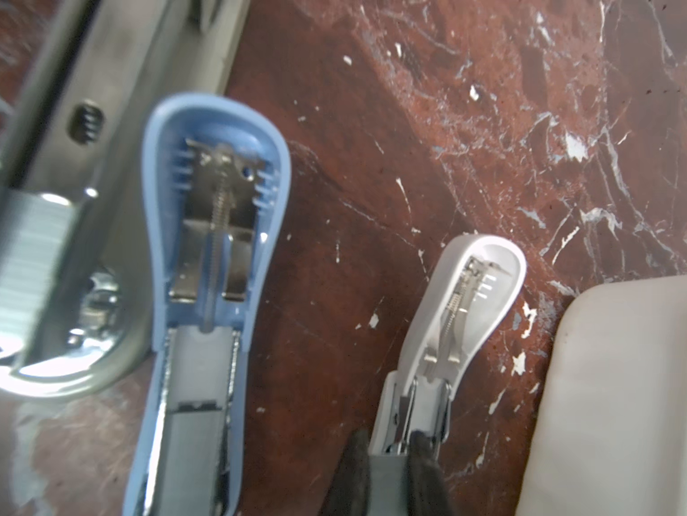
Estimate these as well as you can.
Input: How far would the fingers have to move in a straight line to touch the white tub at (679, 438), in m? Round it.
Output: The gap is 0.09 meters.
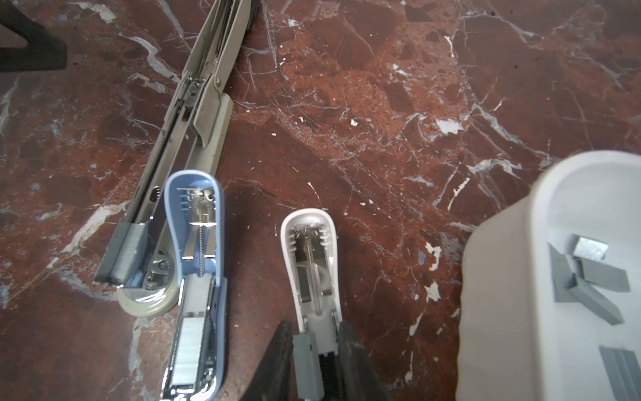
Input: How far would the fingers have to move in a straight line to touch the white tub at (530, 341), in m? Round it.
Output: The gap is 0.08 meters.
